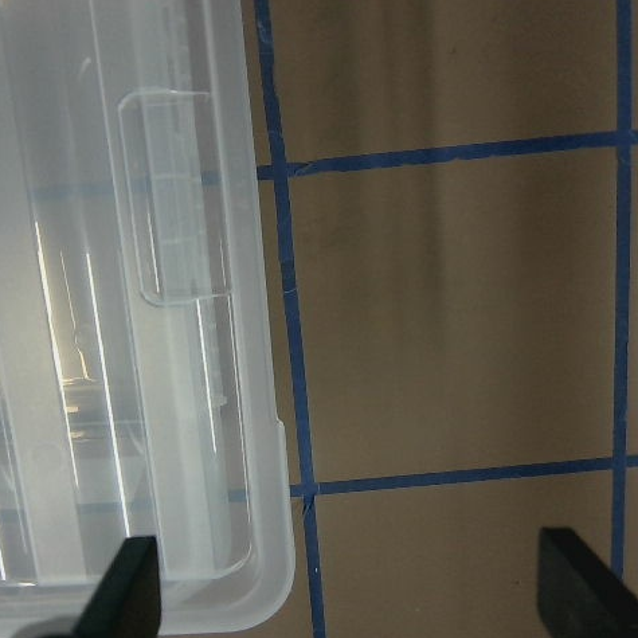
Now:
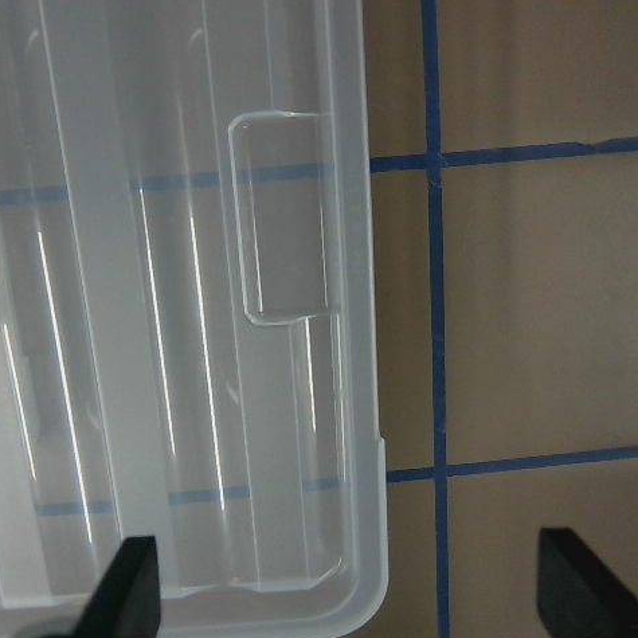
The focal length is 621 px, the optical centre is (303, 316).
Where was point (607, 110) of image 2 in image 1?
out of view
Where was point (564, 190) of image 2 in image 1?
out of view
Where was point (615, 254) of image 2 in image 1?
out of view
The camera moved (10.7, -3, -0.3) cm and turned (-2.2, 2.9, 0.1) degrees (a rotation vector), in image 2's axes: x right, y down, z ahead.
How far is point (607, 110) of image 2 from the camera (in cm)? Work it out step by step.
Same point in image 1: out of view, so can't triangulate
Estimated depth ≈ 43.0 cm
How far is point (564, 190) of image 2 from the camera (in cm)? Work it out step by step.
Same point in image 1: out of view, so can't triangulate
Estimated depth ≈ 44.2 cm
